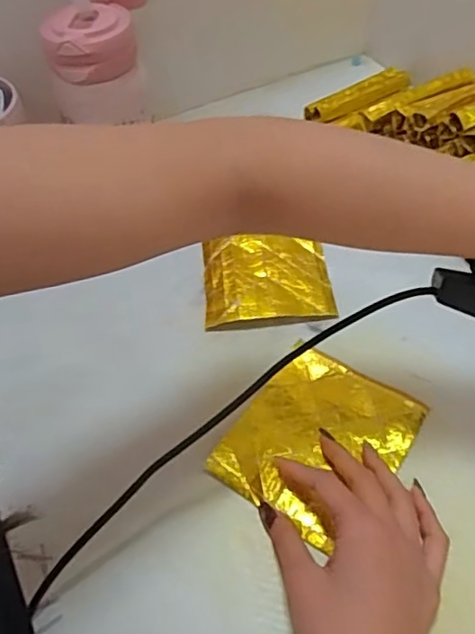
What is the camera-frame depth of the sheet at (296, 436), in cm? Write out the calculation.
Edges: (405, 392), (302, 539)
Actual span parallel to the image plane ≈ 12.8 cm
Apparent span = √((405 − 302)² + (539 − 392)²) = 179 px
Focal length ≈ 600 px
Depth = focal length × actual span / apparent span = 600 × 12.8 / 179 = 42.9 cm
